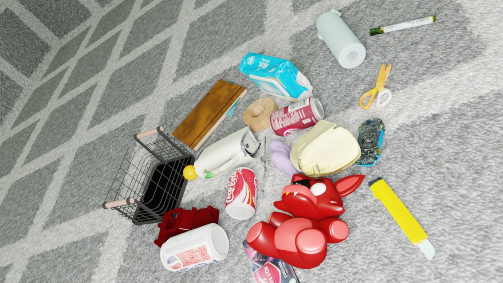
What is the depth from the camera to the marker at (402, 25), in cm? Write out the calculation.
Edge pixels: (368, 32), (435, 18)
Physical span across the line of sight ≈ 15.6 cm
Span in pixels = sqrt((435 - 368)^2 + (32 - 18)^2) = 68 px
Focal length ≈ 410 px
Distance = focal length * physical span / span in pixels = 410 * 15.6 / 68 = 94.1 cm
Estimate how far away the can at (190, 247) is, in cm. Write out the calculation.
Edge pixels: (160, 257), (228, 238)
Physical span across the line of sight ≈ 15.0 cm
Span in pixels = sqrt((228 - 160)^2 + (257 - 238)^2) = 71 px
Distance = focal length * physical span / span in pixels = 410 * 15.0 / 71 = 86.6 cm
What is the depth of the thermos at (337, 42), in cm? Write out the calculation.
Edge pixels: (321, 14), (359, 65)
Physical span across the line of sight ≈ 15.7 cm
Span in pixels = sqrt((359 - 321)^2 + (65 - 14)^2) = 64 px
Distance = focal length * physical span / span in pixels = 410 * 15.7 / 64 = 100.6 cm
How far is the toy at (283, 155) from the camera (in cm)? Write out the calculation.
Edge pixels: (276, 140), (288, 175)
Physical span across the line of sight ≈ 8.1 cm
Span in pixels = sqrt((288 - 276)^2 + (175 - 140)^2) = 37 px
Distance = focal length * physical span / span in pixels = 410 * 8.1 / 37 = 89.8 cm
